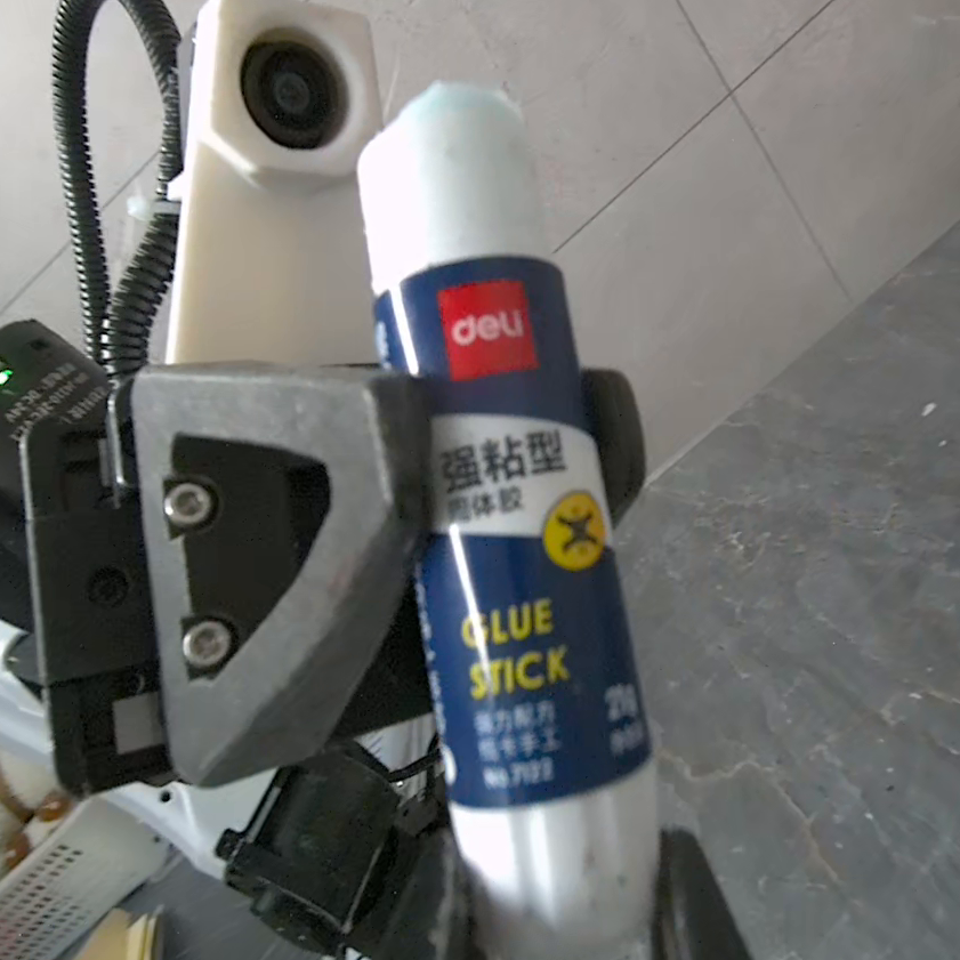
* **the blue-and-white glue stick width, estimated (cm):** 2
